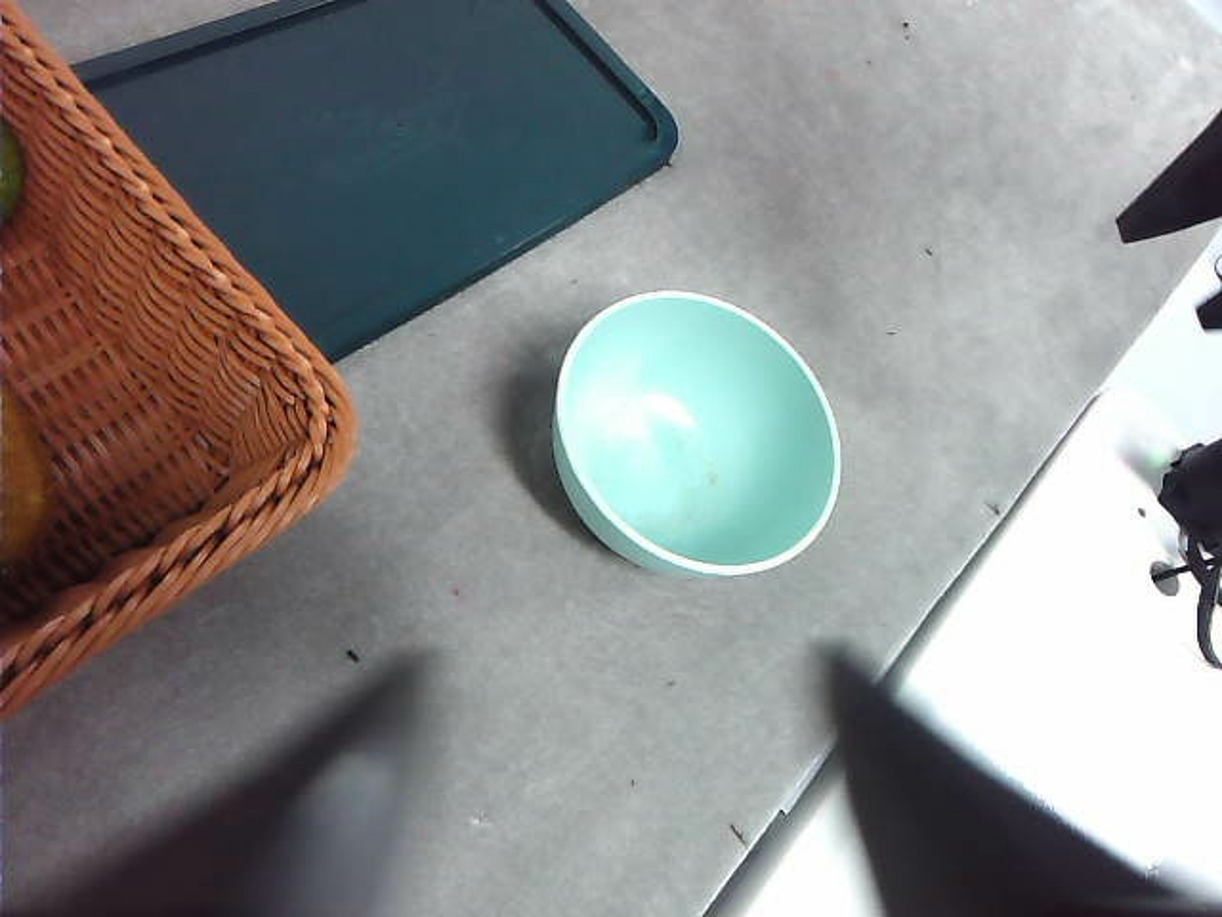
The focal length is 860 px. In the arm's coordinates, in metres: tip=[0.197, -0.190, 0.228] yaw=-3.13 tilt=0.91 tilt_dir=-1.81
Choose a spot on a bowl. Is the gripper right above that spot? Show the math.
Bowl: at (697, 434)
Spot straight below the gripper: (448, 834)
Error right in the picture ≈ 0.097 m
Error up in the picture ≈ 0.170 m
Picture right, in the arm's axes = (cos(yaw), sin(yaw)) = (cos(-3.13), sin(-3.13)) = (-1.000, -0.012)
Picture up, in the arm's axes = (-sin(yaw), cos(yaw)) = (0.012, -1.000)
Move = error right × picture right + error up × picture up = 0.097 × (-1.000, -0.012) + 0.170 × (0.012, -1.000) = (-0.095, -0.171) m
Target = tip + move = (0.197, -0.190) + (-0.095, -0.171) = (0.102, -0.361) m
Length of the move = √((-0.095)² + (-0.171)²) = 0.196 m
Lined up (within 0.02 m)? 0.196 ≥ 0.02, so no
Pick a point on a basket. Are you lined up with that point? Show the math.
Basket: at (155, 423)
Spot straight below the gripper: (448, 834)
Error right in the picture ≈ -0.117 m
Error up in the picture ≈ 0.130 m
Picture right, in the arm's axes = (cos(yaw), sin(yaw)) = (cos(-3.13), sin(-3.13)) = (-1.000, -0.012)
Picture up, in the arm's axes = (-sin(yaw), cos(yaw)) = (0.012, -1.000)
Move = error right × picture right + error up × picture up = -0.117 × (-1.000, -0.012) + 0.130 × (0.012, -1.000) = (0.119, -0.129) m
Target = tip + move = (0.197, -0.190) + (0.119, -0.129) = (0.316, -0.319) m
Length of the move = √(0.119² + (-0.129)²) = 0.176 m
Lined up (within 0.02 m)? 0.176 ≥ 0.02, so no
